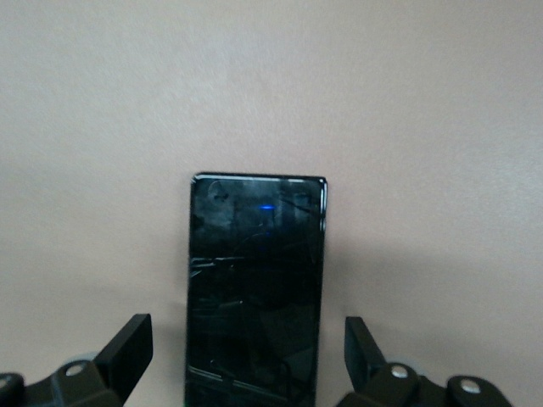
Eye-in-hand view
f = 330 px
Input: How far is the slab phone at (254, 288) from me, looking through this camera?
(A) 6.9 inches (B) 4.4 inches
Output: A
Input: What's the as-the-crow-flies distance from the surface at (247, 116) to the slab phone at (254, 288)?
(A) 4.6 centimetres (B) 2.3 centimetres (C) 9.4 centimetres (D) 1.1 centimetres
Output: C
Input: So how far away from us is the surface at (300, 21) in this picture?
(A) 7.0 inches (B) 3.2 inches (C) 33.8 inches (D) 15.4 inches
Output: A
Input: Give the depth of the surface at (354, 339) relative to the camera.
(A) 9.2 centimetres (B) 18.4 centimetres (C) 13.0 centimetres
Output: C
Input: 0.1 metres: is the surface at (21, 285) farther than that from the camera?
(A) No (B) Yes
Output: B
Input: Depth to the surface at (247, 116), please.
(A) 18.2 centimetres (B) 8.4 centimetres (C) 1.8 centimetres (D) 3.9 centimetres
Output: A
